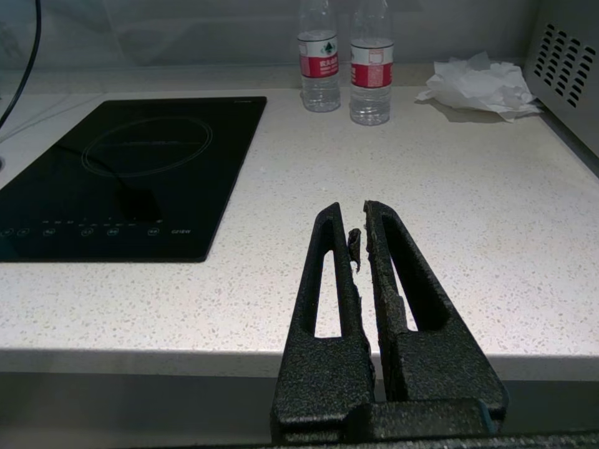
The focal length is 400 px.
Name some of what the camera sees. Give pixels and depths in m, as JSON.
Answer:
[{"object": "induction hob", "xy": [116, 174], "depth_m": 0.533}]

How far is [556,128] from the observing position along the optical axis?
560 millimetres

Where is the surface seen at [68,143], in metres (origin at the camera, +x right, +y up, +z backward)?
(-0.341, 0.121, -0.617)

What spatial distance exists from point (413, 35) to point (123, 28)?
514mm

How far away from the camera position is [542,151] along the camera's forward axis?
51.4cm

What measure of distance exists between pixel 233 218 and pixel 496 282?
27.4 centimetres

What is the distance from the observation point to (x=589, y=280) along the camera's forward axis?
0.339m

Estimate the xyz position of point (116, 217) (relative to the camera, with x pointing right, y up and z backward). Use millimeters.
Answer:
(-203, 8, -459)

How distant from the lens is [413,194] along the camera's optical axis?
0.457 m

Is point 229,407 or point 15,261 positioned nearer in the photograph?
point 229,407

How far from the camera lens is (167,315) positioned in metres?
0.348

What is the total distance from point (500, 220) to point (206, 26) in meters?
0.594

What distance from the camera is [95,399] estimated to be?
15.27 inches

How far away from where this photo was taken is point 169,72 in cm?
76.7

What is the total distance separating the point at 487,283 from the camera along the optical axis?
345mm

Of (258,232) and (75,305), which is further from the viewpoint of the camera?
(258,232)

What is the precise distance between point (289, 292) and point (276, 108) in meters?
0.412

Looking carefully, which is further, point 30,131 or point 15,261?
point 30,131
